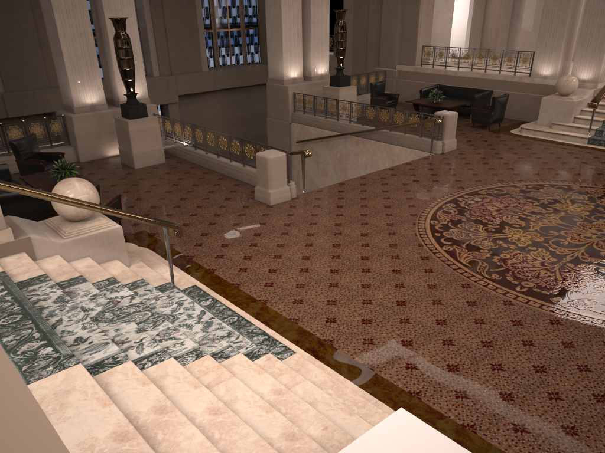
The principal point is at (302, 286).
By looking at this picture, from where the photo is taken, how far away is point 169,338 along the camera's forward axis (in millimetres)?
4299

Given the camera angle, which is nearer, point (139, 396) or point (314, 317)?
point (139, 396)

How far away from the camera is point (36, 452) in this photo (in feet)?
8.90

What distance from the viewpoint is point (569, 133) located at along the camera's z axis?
1226 cm

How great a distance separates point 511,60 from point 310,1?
5754 mm

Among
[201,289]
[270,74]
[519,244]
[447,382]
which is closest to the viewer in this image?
[447,382]

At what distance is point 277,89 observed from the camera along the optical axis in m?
14.6

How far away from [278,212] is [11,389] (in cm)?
575

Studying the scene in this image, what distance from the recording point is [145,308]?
4720 mm

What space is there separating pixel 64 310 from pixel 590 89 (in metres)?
13.4

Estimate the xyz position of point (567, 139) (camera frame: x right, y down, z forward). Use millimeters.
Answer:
(6249, -3464, 12275)

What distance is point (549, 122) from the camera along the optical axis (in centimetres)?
1288

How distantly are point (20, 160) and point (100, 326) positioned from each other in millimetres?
7085

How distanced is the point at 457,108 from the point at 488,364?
37.0 feet

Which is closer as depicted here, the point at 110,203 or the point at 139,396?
the point at 139,396

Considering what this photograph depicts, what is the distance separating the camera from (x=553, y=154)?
1125cm

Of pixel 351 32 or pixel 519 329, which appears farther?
pixel 351 32

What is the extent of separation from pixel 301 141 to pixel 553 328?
10.3 meters

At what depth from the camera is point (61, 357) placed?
344 centimetres

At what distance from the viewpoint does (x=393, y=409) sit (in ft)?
14.2

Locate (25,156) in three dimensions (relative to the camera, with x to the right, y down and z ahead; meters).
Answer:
(-5.21, -2.46, 9.81)

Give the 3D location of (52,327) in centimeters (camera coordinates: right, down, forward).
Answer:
(-193, 32, 402)

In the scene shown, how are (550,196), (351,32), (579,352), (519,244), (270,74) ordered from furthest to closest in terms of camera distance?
(351,32) → (270,74) → (550,196) → (519,244) → (579,352)
